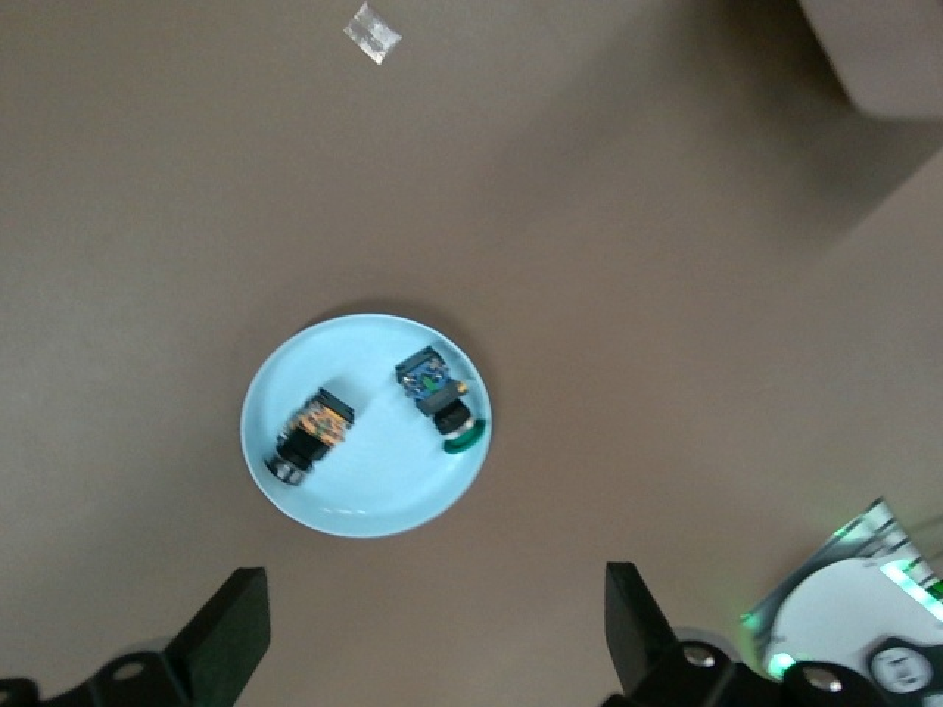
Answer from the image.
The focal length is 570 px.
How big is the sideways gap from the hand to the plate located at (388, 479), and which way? left by 62 millimeters
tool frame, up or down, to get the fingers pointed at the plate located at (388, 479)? down
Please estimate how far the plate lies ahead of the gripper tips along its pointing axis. 296 millimeters
